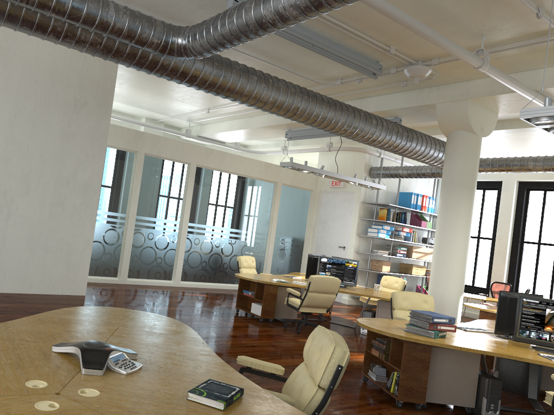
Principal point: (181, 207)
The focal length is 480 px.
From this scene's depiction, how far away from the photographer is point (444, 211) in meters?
8.00

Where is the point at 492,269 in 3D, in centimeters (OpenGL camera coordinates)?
(875, -174, -1351)

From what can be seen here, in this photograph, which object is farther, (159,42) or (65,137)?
(65,137)

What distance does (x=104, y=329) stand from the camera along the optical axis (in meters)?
3.41

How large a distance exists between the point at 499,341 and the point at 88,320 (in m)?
4.61

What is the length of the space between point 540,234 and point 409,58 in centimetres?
888

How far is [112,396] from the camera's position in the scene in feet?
7.18

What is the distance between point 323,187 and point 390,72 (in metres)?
6.61

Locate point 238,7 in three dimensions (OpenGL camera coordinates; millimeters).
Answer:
(534, 1850, -4440)

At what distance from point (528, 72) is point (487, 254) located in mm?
14012

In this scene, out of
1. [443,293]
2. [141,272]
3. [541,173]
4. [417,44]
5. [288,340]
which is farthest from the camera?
[541,173]

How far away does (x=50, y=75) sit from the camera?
27.0ft

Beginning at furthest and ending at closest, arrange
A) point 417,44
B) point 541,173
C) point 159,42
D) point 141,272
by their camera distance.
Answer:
point 541,173 > point 141,272 > point 417,44 > point 159,42

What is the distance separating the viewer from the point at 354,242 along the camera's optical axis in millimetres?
12861

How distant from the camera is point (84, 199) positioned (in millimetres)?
8667

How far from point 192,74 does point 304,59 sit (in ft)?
8.69

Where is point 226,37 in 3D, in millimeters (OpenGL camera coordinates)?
(443, 1651, -4640)

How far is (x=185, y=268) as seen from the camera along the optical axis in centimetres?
1188

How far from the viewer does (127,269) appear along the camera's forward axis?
35.9 ft

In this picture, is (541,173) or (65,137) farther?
(541,173)

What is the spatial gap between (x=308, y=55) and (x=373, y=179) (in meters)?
6.65

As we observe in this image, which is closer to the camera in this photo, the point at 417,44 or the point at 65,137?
the point at 417,44

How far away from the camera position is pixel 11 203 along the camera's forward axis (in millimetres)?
7982
